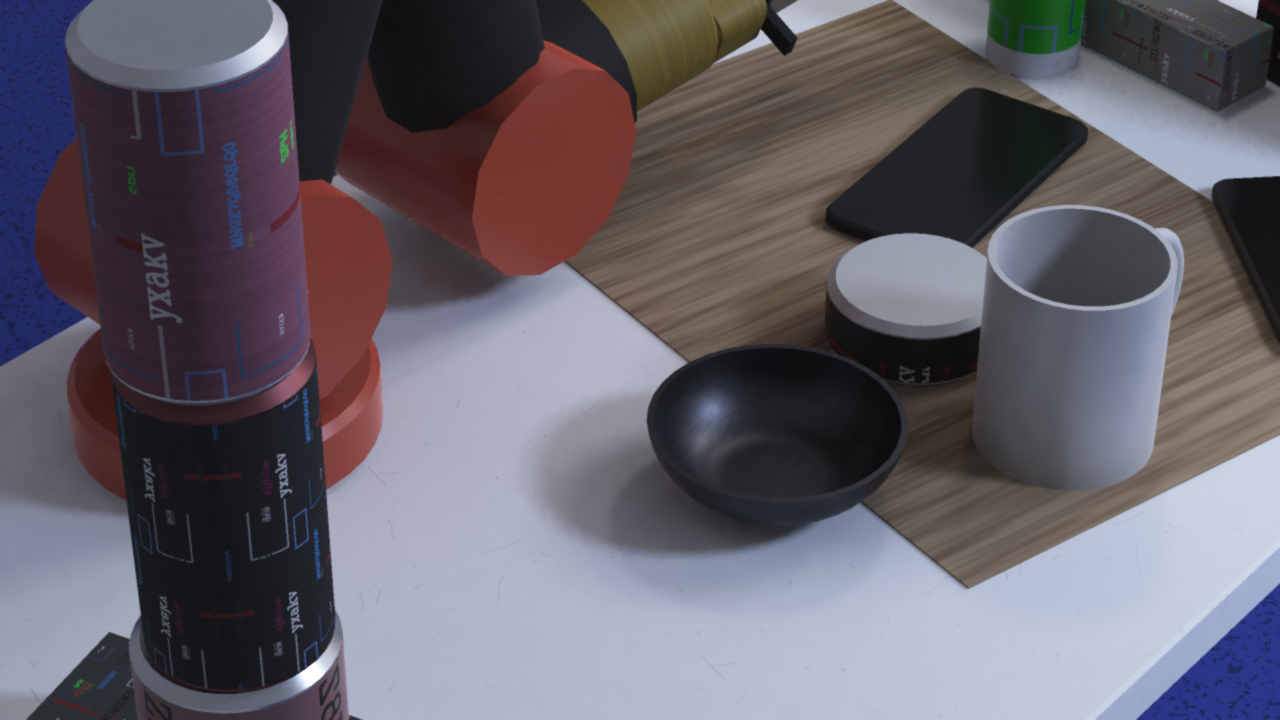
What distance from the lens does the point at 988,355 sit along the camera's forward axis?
1.319 m

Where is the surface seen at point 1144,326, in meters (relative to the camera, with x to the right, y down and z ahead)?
(0.218, -0.014, 1.284)

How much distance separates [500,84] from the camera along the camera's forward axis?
1371mm

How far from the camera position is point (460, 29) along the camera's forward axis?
52.55 inches

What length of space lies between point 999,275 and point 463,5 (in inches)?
10.50

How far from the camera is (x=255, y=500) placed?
956 millimetres

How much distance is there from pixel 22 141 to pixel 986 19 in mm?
1397

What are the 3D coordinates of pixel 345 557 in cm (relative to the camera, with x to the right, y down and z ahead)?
(-12.8, 8.6, 128.9)

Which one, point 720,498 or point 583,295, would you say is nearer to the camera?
point 720,498

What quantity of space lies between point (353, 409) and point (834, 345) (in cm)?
23.6

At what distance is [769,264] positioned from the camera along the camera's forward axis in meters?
1.472

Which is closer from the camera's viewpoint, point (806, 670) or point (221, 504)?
point (221, 504)

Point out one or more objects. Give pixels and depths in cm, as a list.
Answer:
- mug (1072, 361): 128.6 cm

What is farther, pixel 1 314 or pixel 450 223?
pixel 1 314

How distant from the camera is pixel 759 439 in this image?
135.0cm

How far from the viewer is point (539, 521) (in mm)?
1310

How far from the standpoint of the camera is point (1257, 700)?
220.5 centimetres

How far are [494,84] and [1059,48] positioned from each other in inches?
15.10
